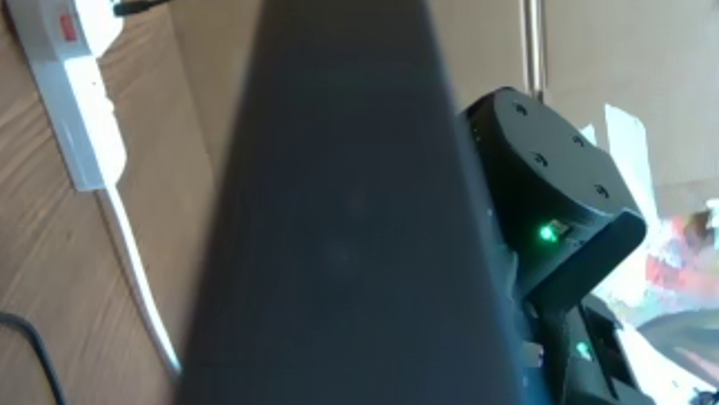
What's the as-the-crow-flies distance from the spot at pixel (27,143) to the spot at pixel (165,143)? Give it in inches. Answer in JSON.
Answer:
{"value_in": 11.8}
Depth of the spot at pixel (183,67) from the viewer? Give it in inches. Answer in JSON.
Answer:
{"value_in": 34.6}
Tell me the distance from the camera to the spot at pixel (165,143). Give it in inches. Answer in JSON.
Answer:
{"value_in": 29.7}
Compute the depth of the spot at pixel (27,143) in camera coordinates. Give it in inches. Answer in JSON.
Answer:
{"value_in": 18.0}
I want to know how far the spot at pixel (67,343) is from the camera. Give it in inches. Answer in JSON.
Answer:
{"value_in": 18.7}
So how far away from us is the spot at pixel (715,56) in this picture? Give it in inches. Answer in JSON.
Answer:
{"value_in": 37.1}
